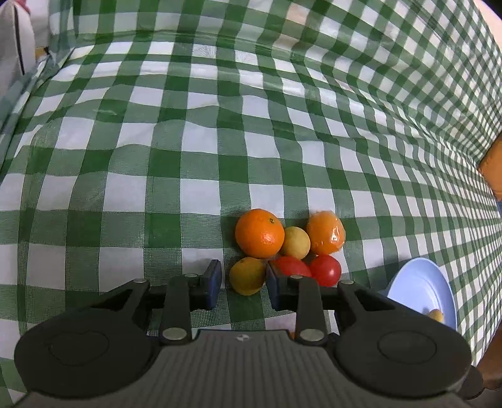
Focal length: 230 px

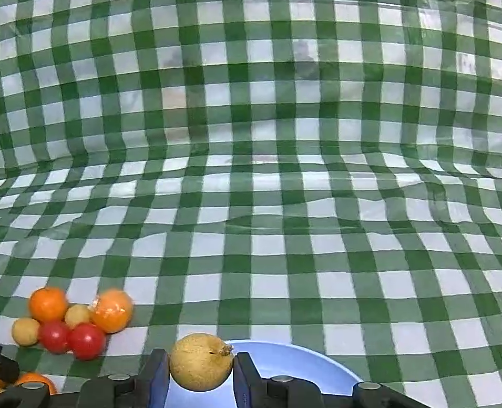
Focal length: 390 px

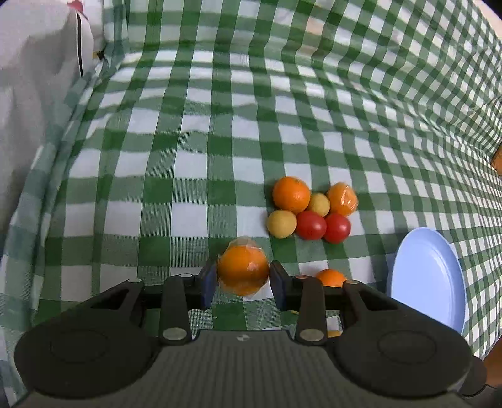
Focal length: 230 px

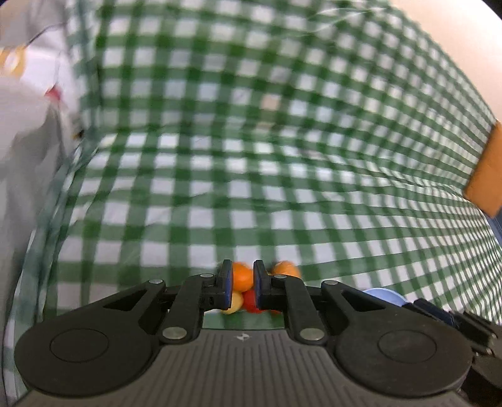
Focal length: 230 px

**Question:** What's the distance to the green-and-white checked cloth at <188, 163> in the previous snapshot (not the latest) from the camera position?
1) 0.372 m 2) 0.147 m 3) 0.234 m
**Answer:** 3)

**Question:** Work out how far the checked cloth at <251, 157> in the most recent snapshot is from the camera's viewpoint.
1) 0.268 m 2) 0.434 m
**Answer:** 2)

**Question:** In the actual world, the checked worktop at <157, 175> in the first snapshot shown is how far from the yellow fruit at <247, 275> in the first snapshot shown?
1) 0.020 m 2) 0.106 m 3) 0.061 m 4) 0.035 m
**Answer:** 2)

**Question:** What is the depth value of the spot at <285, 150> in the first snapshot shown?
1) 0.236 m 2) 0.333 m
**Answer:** 1)

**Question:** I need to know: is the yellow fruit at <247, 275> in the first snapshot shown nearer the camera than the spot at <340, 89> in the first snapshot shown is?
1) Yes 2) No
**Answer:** 1)

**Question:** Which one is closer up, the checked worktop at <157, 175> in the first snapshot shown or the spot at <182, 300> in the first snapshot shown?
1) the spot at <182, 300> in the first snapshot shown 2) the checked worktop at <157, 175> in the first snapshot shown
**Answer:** 1)

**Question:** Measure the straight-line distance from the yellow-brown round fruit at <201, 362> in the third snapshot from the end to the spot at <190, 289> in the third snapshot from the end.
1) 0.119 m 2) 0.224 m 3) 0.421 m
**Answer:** 2)

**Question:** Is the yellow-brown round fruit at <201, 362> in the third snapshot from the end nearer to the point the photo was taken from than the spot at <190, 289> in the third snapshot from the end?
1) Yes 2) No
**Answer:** 1)

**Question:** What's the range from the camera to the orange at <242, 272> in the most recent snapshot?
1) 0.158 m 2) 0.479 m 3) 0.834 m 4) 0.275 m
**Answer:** 4)

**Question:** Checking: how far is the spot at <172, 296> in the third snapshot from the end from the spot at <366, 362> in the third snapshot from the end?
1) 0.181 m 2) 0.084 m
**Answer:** 1)

